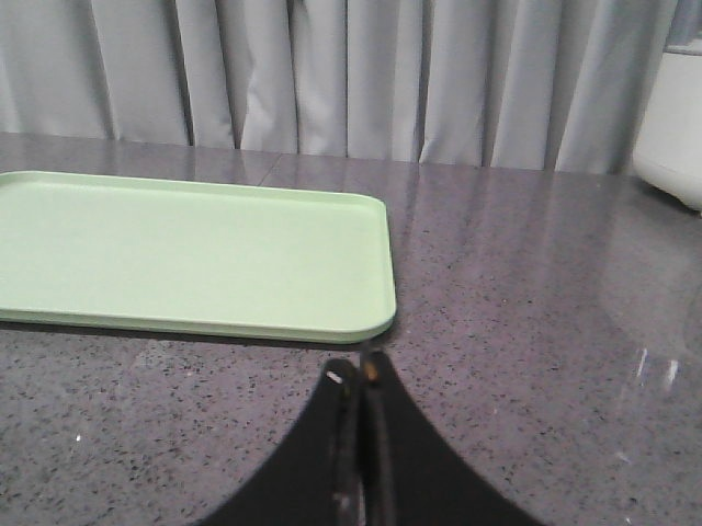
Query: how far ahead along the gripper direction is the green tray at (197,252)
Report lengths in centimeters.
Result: 28.3 cm.
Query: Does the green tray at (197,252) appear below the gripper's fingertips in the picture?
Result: No.
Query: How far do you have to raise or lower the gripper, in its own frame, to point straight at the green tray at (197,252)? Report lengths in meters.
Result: Down 0.074 m.
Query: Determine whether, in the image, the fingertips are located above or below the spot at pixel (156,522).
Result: Above.
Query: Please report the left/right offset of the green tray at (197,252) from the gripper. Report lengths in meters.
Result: Left 0.118 m.
